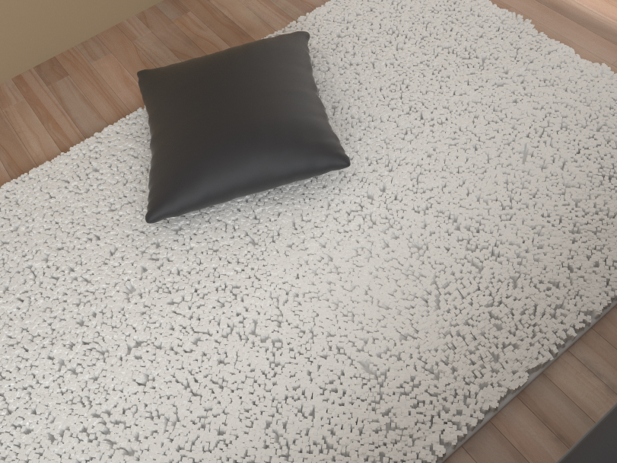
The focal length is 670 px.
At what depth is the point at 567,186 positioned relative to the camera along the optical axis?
1.83m

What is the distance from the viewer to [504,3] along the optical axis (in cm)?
231

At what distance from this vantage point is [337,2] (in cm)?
236

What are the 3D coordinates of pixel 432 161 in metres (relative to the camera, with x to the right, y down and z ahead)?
(0.36, -0.20, 1.91)

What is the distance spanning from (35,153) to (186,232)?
0.67m

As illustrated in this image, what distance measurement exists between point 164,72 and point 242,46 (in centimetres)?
26

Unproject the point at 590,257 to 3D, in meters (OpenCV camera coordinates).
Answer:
(0.71, 0.06, 1.70)

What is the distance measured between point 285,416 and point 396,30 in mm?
1341

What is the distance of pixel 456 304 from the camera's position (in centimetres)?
166

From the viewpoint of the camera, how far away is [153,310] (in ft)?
5.74

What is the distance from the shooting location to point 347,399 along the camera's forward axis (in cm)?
157

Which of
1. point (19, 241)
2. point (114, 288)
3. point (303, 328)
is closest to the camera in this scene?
point (303, 328)

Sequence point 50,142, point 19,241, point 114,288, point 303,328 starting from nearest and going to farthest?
point 303,328 → point 114,288 → point 19,241 → point 50,142

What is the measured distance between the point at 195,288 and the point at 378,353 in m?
0.51

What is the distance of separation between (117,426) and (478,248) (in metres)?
0.97

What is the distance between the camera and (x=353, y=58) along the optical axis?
2193 millimetres

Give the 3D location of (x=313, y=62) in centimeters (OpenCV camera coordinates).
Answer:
(2, -57, 221)

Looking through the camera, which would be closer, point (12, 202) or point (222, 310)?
point (222, 310)

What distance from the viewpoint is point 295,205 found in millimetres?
1881

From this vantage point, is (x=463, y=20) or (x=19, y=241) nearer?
(x=19, y=241)

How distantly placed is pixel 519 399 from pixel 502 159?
672mm

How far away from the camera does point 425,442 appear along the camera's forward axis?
1496mm
